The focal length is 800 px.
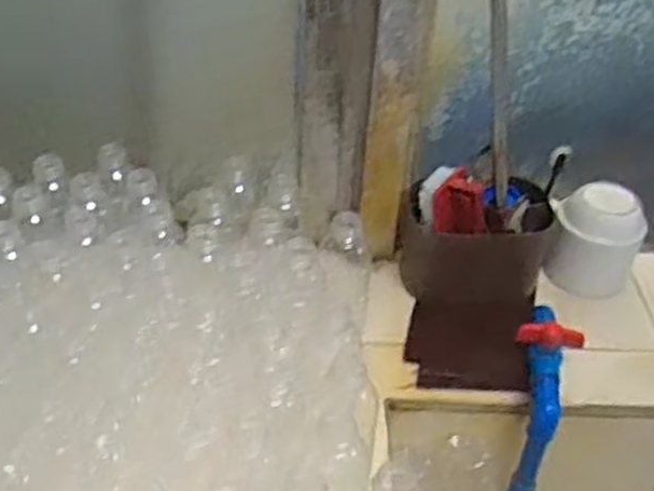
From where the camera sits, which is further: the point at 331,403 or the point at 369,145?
the point at 369,145

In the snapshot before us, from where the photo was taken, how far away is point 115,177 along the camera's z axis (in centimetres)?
88.6

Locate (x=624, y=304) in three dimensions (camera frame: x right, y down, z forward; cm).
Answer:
(35.9, 7.3, 102.2)

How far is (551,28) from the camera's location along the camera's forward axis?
2.899 feet

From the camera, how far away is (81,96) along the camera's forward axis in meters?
0.926

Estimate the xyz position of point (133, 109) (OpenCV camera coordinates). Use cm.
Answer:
(-22.9, -15.9, 92.8)

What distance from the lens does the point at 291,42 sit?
0.882 m

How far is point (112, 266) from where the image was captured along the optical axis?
760mm

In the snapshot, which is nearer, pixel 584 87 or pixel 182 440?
pixel 182 440

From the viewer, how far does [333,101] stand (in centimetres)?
91.6

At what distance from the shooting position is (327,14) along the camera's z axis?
2.798 ft

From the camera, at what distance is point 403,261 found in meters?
1.000

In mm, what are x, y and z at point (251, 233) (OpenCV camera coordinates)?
(-78, -12, 815)

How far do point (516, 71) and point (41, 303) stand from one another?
564mm

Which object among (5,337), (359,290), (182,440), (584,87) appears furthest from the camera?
(584,87)

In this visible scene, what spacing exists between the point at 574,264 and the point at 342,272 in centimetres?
36.2

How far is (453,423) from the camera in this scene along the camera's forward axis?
91.9 centimetres

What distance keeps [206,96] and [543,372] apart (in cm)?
47.8

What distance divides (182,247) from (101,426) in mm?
236

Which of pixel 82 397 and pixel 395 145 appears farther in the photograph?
pixel 395 145

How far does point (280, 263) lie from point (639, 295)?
0.489m

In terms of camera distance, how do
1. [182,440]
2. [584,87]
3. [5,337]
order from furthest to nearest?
[584,87] → [5,337] → [182,440]

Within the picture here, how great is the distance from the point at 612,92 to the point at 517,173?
0.137 m
